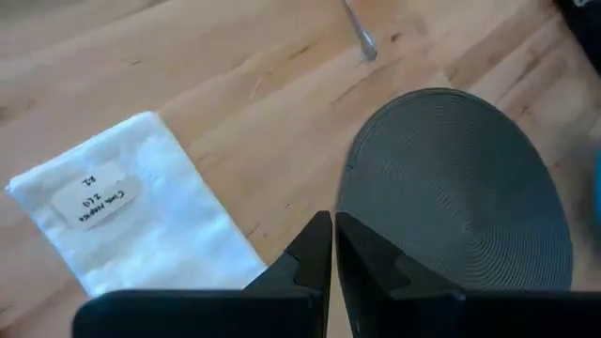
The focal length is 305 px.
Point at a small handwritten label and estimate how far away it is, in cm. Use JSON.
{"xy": [96, 199], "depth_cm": 25.2}
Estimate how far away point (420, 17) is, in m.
0.419
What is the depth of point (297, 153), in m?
0.322
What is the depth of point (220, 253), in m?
0.278
